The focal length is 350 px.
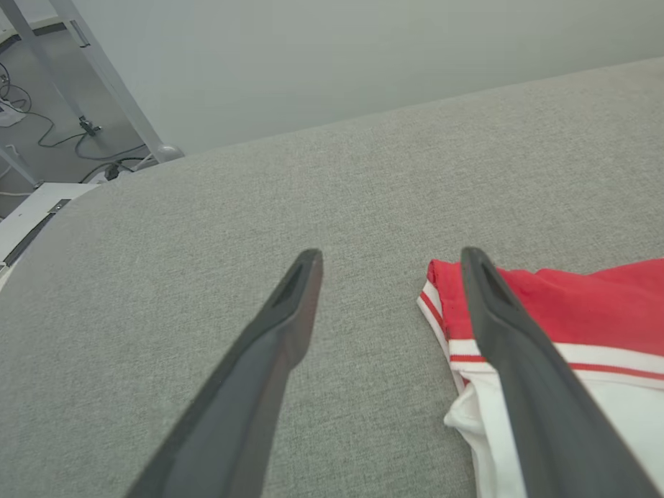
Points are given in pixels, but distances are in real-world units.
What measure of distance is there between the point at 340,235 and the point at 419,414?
0.412 ft

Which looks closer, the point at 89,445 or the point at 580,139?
the point at 89,445

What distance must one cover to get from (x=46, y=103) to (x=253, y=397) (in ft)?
6.167

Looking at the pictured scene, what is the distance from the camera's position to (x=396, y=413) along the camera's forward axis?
0.172 m

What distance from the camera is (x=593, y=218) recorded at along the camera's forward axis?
0.210 m

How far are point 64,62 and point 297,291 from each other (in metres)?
2.270

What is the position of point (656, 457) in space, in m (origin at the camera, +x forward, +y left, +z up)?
(0.128, -0.135, -0.088)

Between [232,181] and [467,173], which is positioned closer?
[467,173]

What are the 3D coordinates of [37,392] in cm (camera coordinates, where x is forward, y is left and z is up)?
(23.1, 17.9, -8.8)

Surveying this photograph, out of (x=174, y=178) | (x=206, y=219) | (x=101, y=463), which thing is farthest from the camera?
(x=174, y=178)

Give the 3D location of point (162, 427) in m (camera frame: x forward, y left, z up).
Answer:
(0.195, 0.088, -0.094)

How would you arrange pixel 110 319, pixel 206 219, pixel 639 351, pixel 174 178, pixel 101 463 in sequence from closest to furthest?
pixel 639 351 < pixel 101 463 < pixel 110 319 < pixel 206 219 < pixel 174 178

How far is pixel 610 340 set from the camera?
0.155 meters

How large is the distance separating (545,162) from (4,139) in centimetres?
170.6

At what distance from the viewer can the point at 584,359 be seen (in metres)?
0.153

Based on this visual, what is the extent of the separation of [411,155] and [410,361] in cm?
17.7

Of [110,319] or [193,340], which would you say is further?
[110,319]

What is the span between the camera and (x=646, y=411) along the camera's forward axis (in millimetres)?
137

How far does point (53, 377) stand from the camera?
9.22 inches

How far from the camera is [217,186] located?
32.1 cm

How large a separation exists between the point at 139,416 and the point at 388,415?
136 millimetres

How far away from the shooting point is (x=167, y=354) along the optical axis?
22.2 cm

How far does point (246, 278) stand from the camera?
24.3 centimetres
